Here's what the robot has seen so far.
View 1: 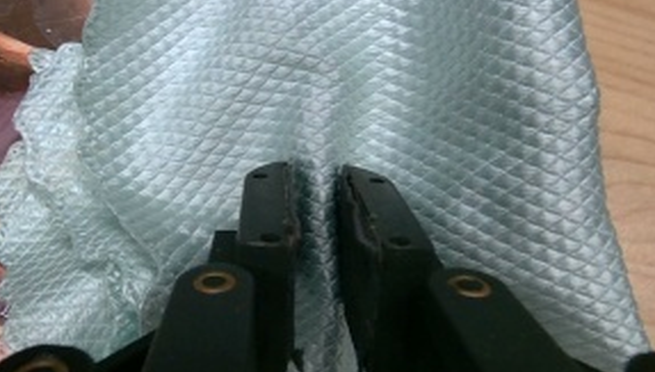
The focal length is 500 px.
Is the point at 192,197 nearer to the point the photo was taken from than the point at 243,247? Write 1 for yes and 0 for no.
0
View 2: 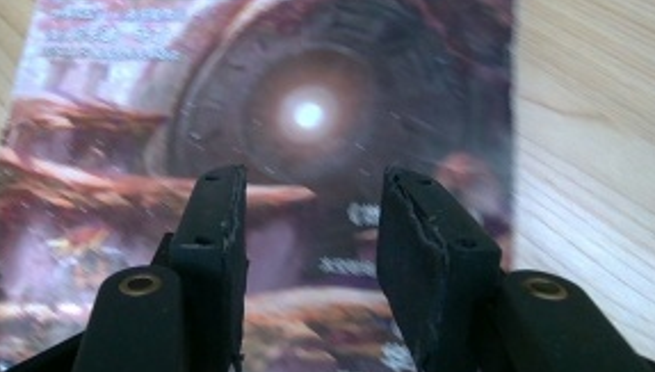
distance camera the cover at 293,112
about 7.0 inches
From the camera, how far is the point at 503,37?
about 7.3 inches
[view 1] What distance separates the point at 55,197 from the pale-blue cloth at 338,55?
about 2.5 inches
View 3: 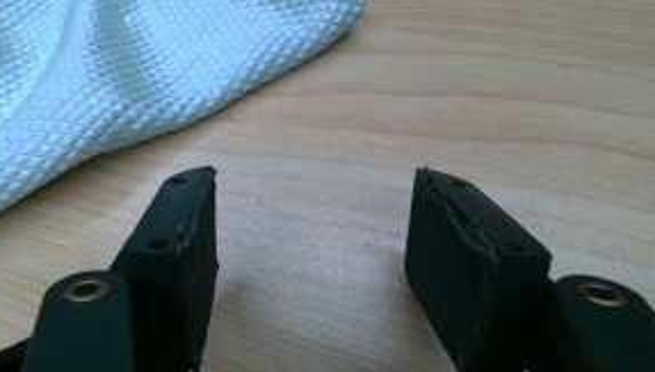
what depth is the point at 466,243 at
about 3.0 inches
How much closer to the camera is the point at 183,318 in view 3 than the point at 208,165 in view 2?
4.0 inches
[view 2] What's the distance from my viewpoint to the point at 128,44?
about 7.6 inches
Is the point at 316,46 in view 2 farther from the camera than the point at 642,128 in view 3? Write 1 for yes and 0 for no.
1
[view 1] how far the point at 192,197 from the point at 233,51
about 1.2 inches
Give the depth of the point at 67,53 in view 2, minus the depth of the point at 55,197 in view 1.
3.9 inches
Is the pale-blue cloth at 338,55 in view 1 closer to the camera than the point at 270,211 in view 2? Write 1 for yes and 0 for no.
1
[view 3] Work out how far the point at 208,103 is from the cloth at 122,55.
about 1.2 inches
